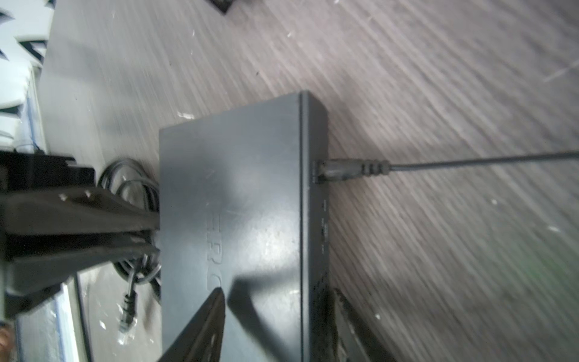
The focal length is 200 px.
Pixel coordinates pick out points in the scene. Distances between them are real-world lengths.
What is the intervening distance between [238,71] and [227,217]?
89mm

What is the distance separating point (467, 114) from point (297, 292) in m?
0.086

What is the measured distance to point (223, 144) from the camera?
3.84 inches

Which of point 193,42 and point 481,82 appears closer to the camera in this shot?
point 481,82

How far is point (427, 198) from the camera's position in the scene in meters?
0.078

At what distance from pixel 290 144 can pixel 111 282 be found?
11.30 inches

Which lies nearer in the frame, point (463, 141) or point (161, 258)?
point (463, 141)

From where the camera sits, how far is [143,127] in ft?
0.638

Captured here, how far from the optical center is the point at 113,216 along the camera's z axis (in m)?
0.138

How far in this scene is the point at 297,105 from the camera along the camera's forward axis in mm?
78

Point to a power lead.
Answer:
(344, 169)

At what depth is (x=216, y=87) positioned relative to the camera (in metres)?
0.140

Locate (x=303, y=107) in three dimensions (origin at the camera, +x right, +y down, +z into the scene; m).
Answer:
(0.010, -0.027, 0.078)

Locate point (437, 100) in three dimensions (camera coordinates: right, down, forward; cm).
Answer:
(6.0, -2.9, 7.6)

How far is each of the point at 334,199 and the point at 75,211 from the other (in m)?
0.156

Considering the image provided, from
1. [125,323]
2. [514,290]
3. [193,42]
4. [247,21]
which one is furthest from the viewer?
[125,323]

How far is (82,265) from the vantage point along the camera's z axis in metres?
0.129

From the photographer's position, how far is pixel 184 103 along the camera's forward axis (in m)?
0.160
